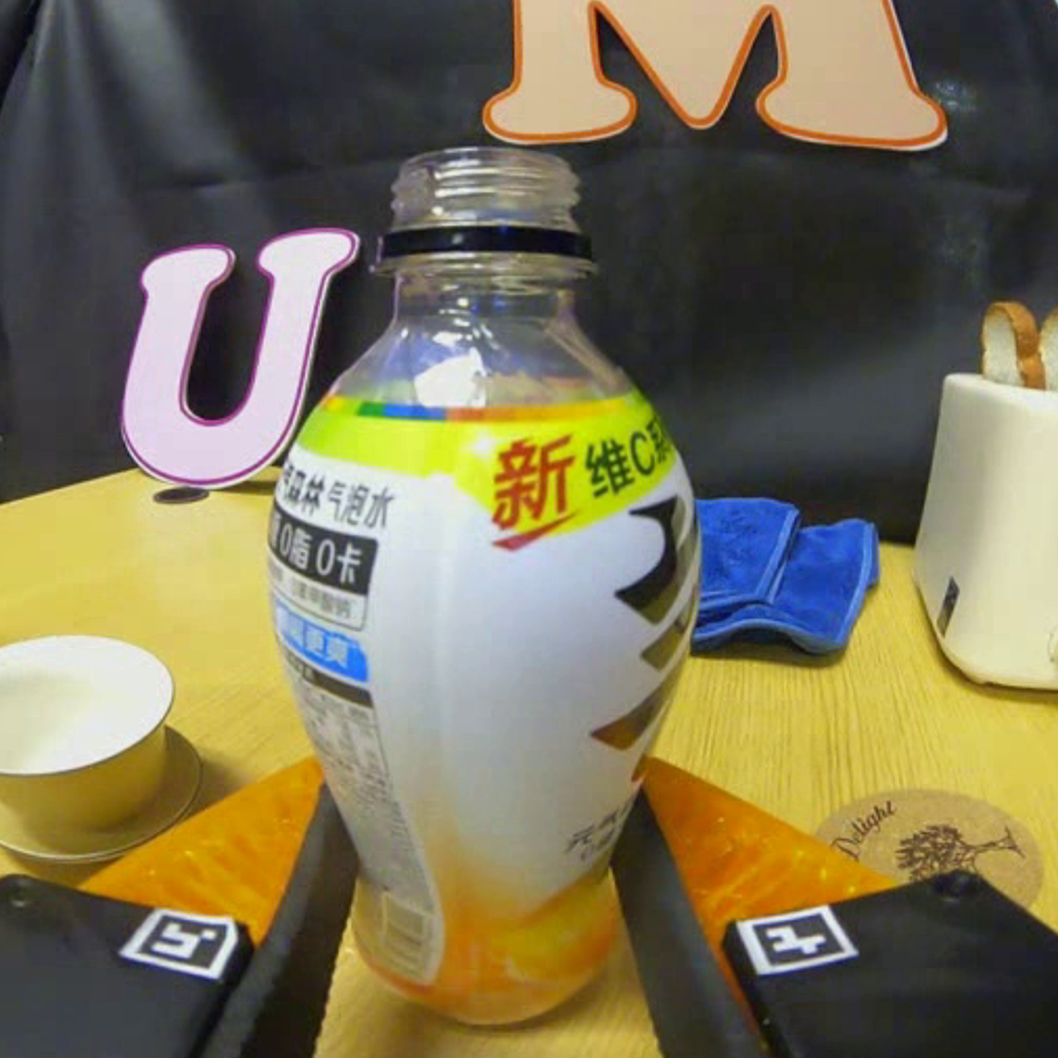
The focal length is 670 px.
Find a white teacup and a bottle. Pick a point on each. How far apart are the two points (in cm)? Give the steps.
White teacup: pixel (49, 714), depth ≈ 19.0 cm
Bottle: pixel (486, 498), depth ≈ 7.7 cm
Difference in the image plane ≈ 18.8 cm
Depth difference = 19.0 - 7.7 = 11.3 cm
Distance = √(difference in the image plane² + depth difference²) = √(18.8² + 11.3²) = 21.9 cm
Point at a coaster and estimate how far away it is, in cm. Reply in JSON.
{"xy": [97, 843], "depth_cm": 16.4}
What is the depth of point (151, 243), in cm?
76.9
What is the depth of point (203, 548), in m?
0.538
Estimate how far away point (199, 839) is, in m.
0.094
